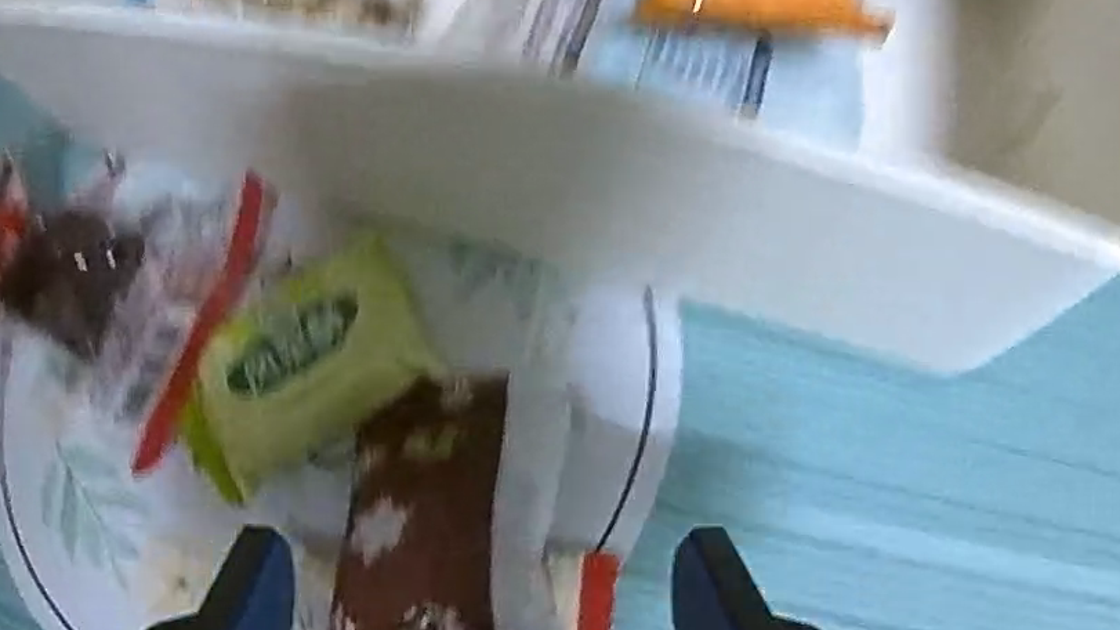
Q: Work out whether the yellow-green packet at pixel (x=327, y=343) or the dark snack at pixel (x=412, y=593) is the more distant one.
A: yellow-green packet
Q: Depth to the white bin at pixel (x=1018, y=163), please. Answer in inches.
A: 8
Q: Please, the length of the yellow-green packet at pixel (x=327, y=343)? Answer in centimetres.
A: 7
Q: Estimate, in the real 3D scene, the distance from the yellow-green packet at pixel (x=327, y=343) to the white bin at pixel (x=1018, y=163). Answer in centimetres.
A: 19
